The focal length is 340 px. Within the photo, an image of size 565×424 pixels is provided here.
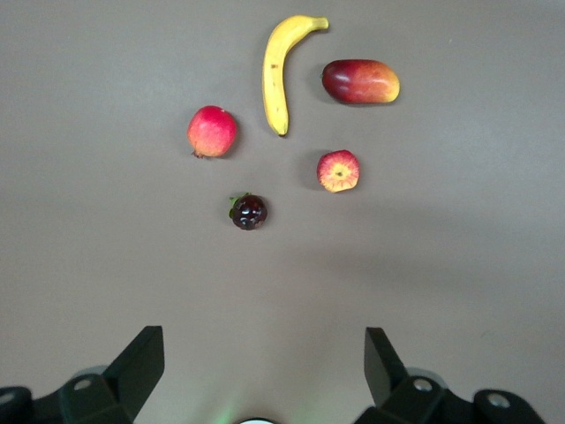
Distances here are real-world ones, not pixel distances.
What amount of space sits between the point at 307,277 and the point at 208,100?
1.179ft

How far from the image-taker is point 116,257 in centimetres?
63.8

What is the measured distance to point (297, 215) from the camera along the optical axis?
2.013 feet

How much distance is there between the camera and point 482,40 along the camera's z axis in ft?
1.79

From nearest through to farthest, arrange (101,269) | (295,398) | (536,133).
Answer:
1. (536,133)
2. (101,269)
3. (295,398)

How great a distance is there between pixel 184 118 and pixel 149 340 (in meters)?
0.51

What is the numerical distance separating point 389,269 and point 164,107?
0.49m

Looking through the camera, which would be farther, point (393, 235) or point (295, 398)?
point (295, 398)

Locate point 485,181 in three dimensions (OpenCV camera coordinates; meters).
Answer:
(0.348, -0.060, 0.591)

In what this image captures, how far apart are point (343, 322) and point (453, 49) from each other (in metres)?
0.51

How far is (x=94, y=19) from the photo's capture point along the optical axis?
1.826 ft

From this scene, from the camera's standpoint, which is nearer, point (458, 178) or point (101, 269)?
point (458, 178)

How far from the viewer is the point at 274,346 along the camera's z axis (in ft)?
2.18

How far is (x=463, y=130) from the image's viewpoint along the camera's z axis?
57.6 cm

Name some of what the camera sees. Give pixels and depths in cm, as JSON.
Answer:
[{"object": "banana", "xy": [278, 74], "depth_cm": 53.4}, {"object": "apple", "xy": [337, 170], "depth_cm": 53.6}]

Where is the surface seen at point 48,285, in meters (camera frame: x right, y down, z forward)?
(-0.457, 0.135, 0.653)

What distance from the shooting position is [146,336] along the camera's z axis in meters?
0.14

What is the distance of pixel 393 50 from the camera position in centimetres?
55.4
